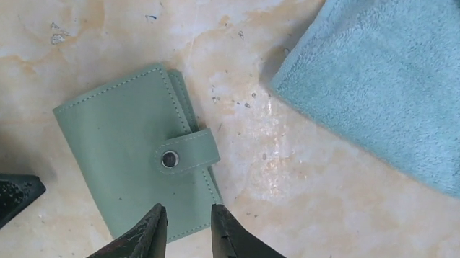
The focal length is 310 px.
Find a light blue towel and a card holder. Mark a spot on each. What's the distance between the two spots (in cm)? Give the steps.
Light blue towel: pixel (390, 73), depth ~ 18.0 cm
Card holder: pixel (145, 153), depth ~ 18.7 cm
Gap in the image plane ~ 15.1 cm
Depth gap = 18.7 - 18.0 = 0.7 cm
Distance = sqrt(gap in the image plane**2 + depth gap**2) = sqrt(15.1**2 + 0.7**2) = 15.1 cm
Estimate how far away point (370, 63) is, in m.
0.175
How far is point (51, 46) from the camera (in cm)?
18.8
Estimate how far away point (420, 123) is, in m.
0.194
